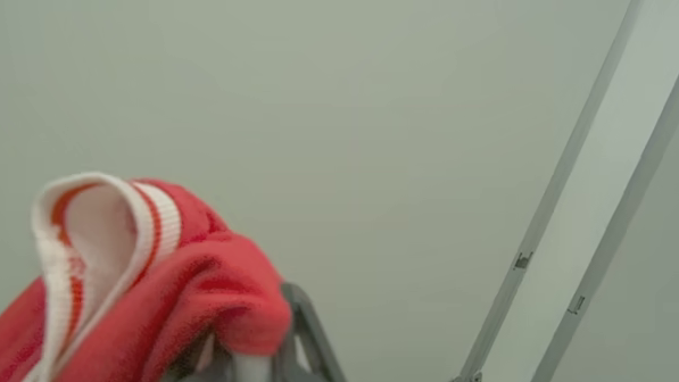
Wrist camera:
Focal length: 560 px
Work out which of the point at (453, 310) and the point at (24, 171) is closer to the camera.
Answer: Checking the point at (453, 310) against the point at (24, 171), the one with less depth is the point at (24, 171).
Tell me the distance from the viewpoint to the point at (214, 15). (in cm)
Answer: From the lens, the point at (214, 15) is about 57.8 cm away.
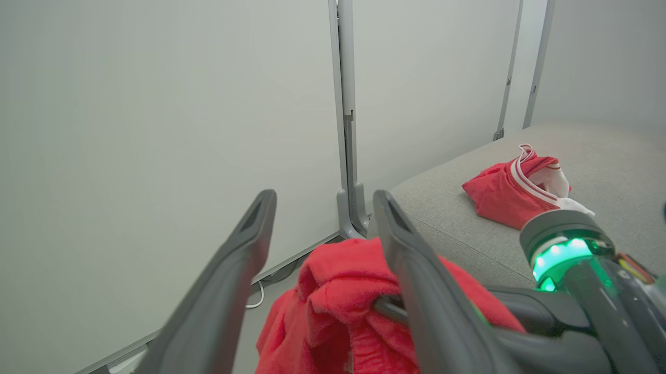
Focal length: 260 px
Work out which of the point at (379, 285) and the point at (407, 110) is closer to the camera.
Answer: Checking the point at (379, 285) against the point at (407, 110), the one with less depth is the point at (379, 285).
Tell me the distance from the viewpoint to the point at (459, 83). (in cm)
Answer: From the lens, the point at (459, 83) is about 106.9 cm away.
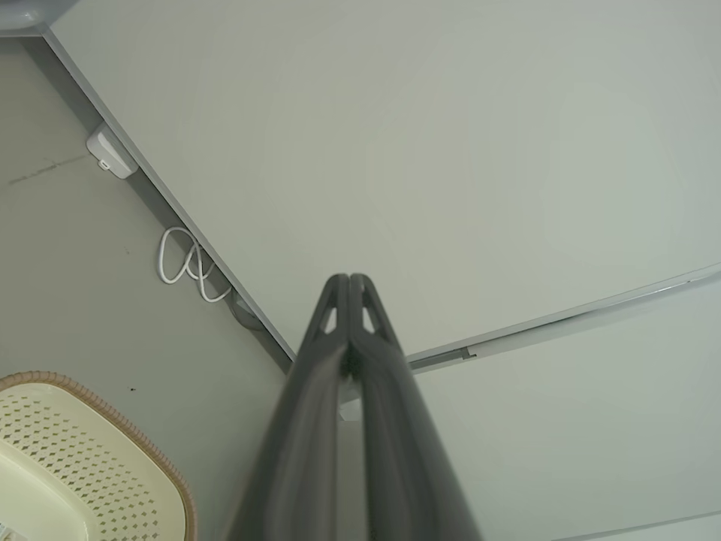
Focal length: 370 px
Work out which of the point at (509, 412) and the point at (72, 337) is closer to the camera.
Answer: Checking the point at (509, 412) against the point at (72, 337), the one with less depth is the point at (72, 337).
Tell me the distance from the viewpoint to the point at (624, 391). (in cm)
Answer: From the lens, the point at (624, 391) is about 95.5 cm away.
